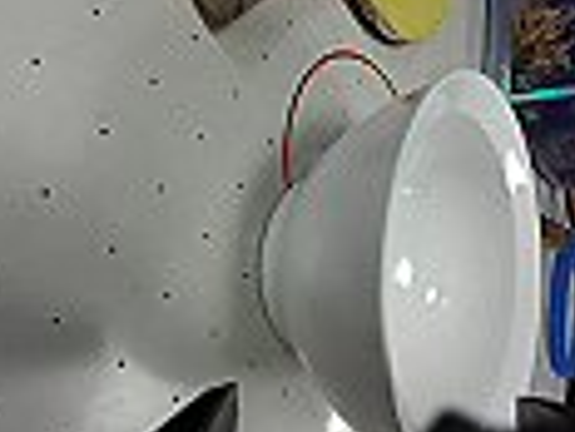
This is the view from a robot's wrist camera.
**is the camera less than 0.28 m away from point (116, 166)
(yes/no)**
yes

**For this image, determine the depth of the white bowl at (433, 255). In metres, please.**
0.219 m

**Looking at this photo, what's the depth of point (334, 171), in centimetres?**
14.0 cm

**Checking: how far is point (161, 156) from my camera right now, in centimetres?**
15.3 cm

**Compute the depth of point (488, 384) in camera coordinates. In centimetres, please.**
19.0 cm

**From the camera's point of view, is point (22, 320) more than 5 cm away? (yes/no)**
yes

